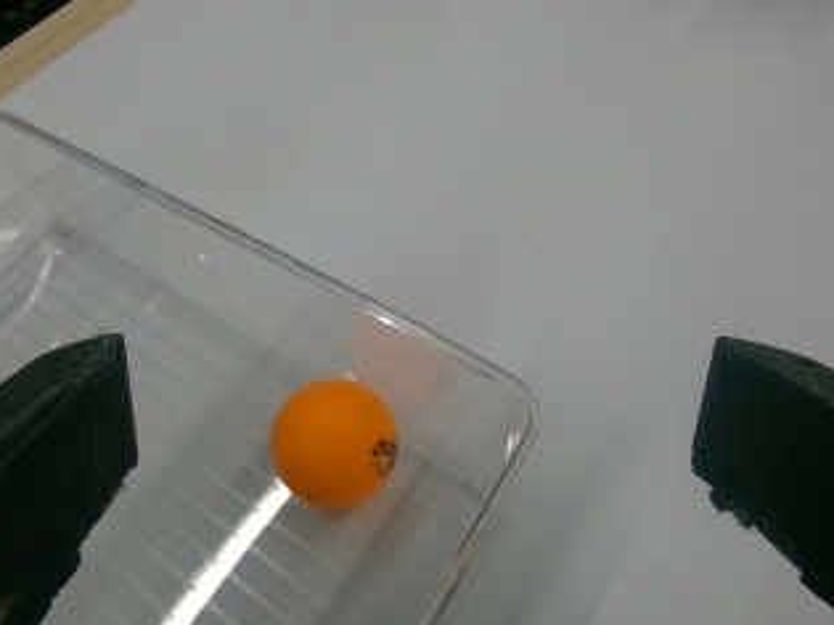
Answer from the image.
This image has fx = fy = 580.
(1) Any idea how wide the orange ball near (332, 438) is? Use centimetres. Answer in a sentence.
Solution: The orange ball near (332, 438) is approximately 3.7 cm in width.
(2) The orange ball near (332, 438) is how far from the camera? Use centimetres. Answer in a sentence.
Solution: Measured from the camera, the orange ball near (332, 438) is 16.4 cm away.
